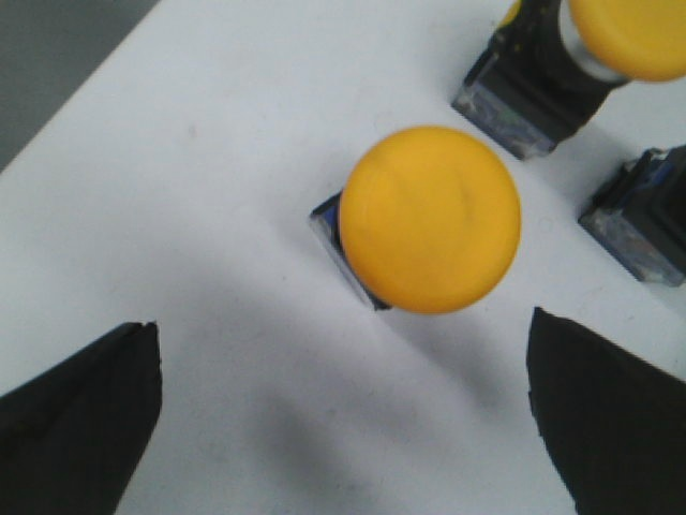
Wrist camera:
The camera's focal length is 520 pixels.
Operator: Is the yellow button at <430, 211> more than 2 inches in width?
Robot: no
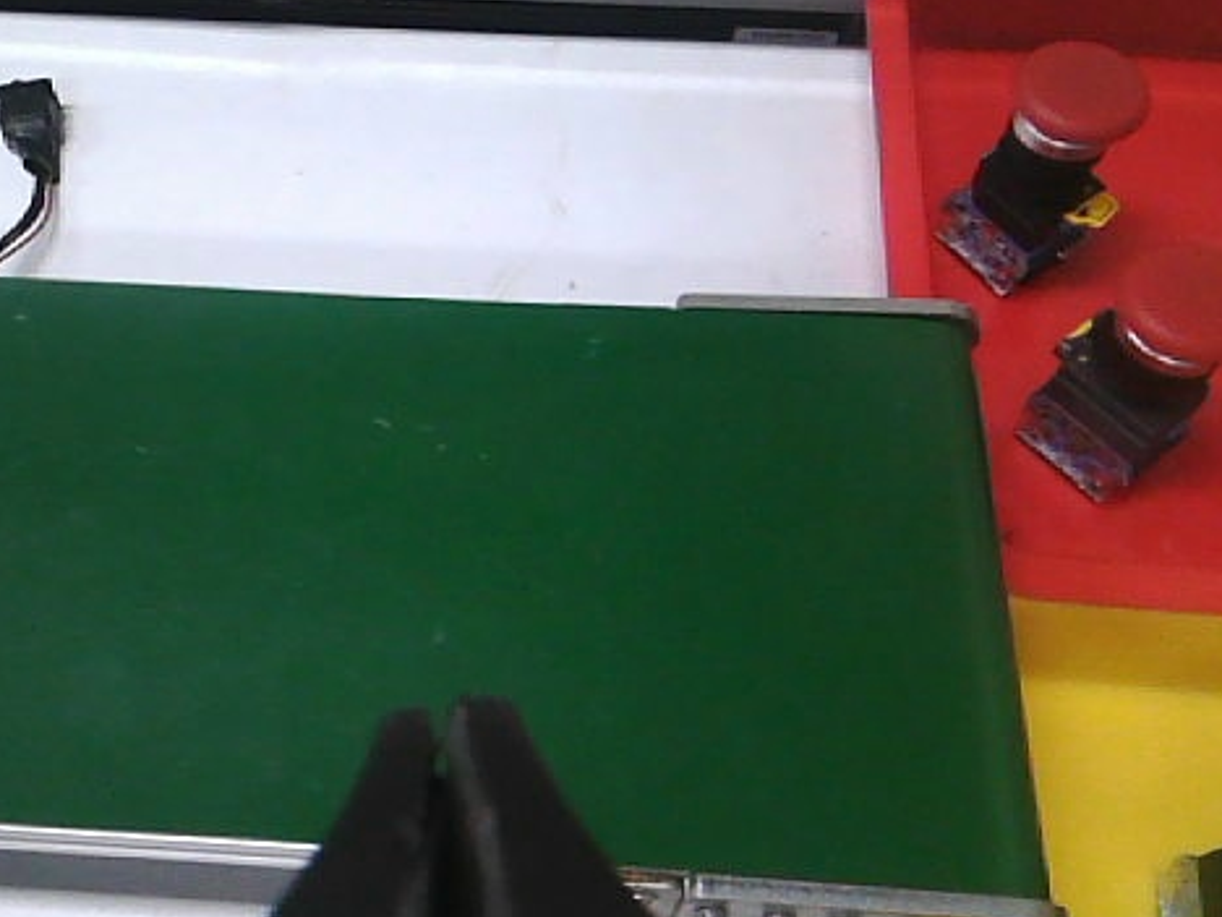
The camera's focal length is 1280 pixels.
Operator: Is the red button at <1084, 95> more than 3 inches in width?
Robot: no
